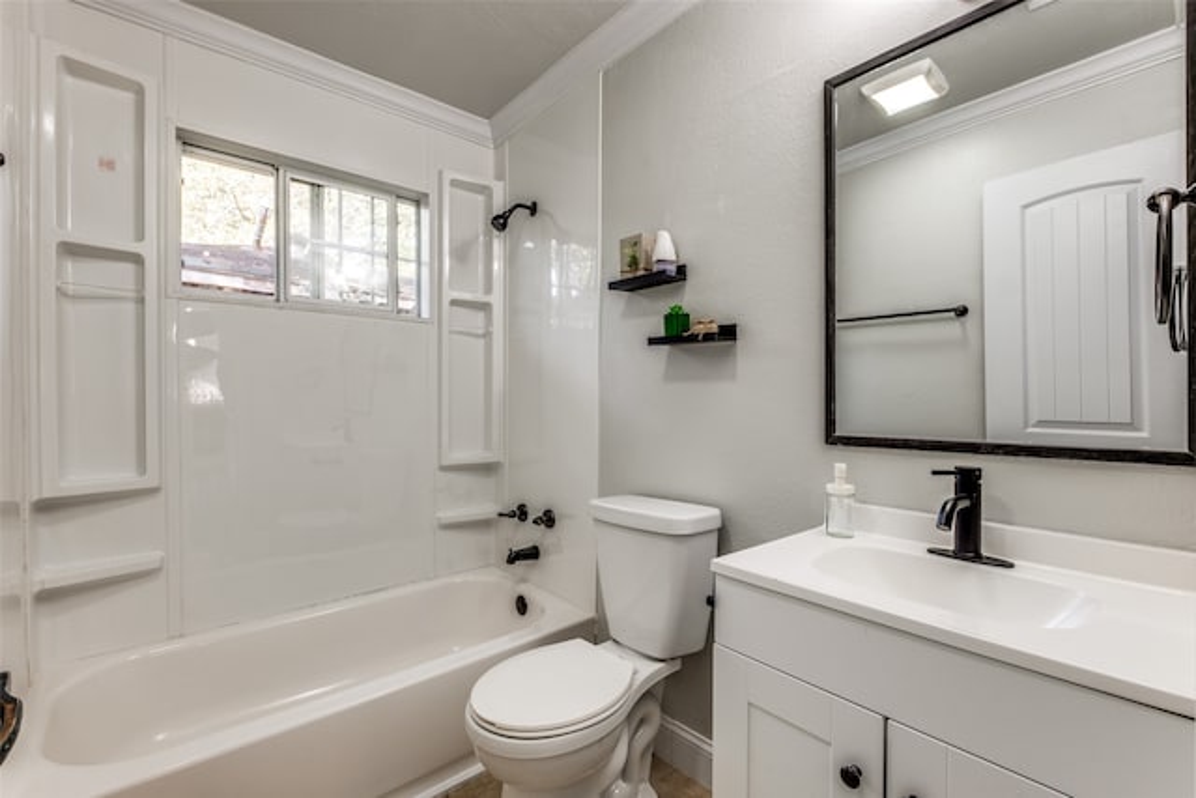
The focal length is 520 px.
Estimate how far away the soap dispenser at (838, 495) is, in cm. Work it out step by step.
Edge pixels: (841, 462), (839, 537)
Physical size: about 17.9 cm
Size in the image = sqrt((841 - 839)^2 + (537 - 462)^2) = 75 px
Depth = focal length * physical size / size in the image = 520 * 17.9 / 75 = 124.1 cm
